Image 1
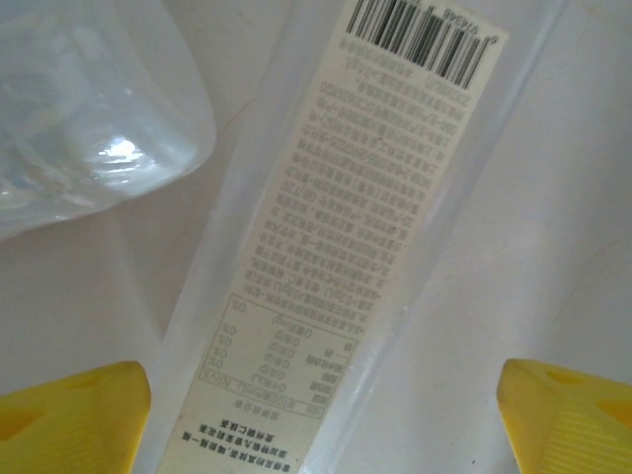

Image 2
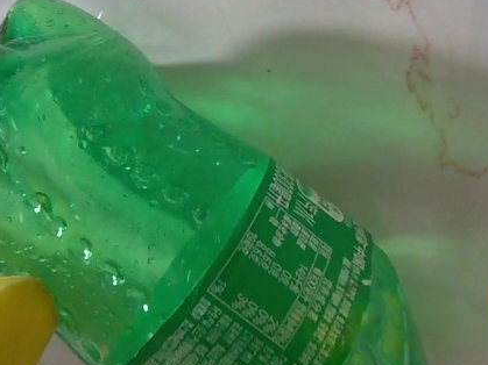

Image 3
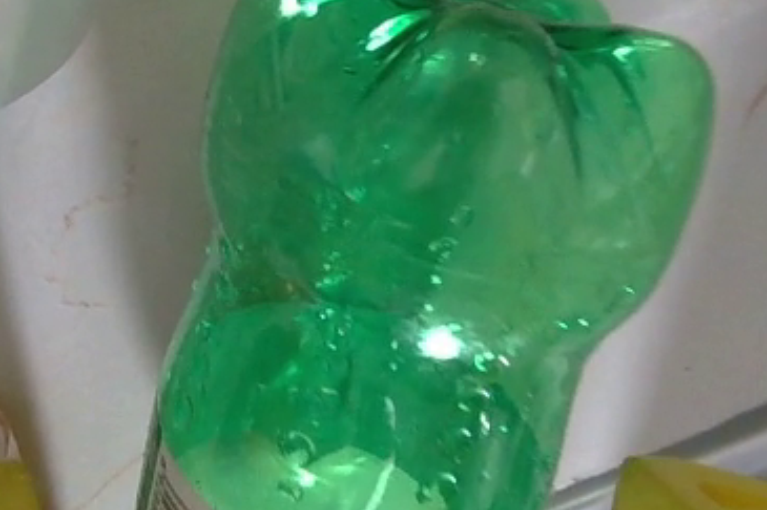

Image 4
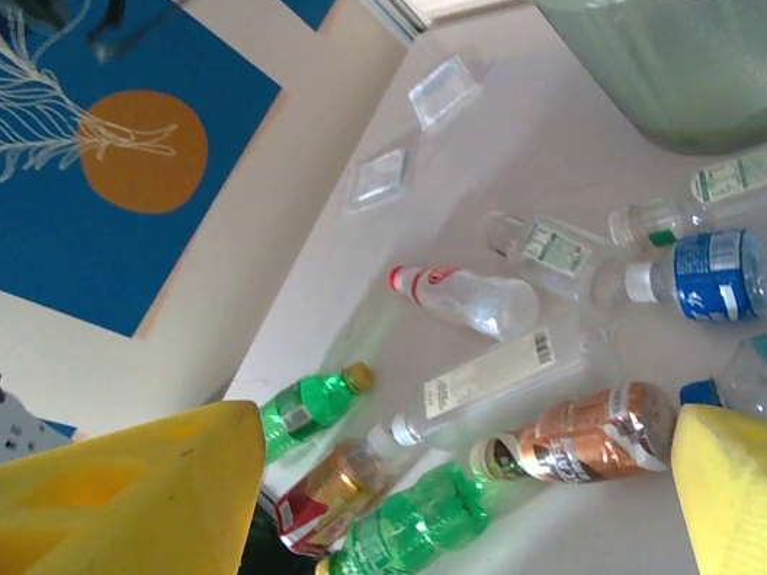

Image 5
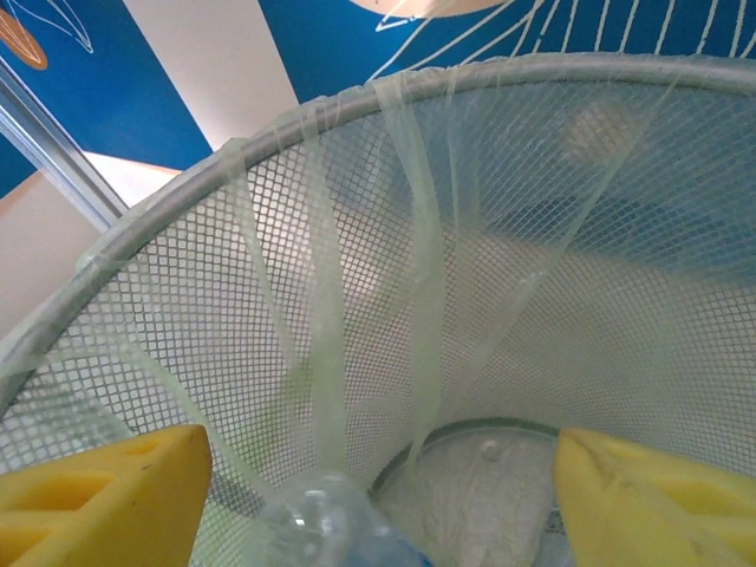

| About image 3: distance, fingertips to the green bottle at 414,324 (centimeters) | 2.3 |
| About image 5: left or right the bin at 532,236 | right |
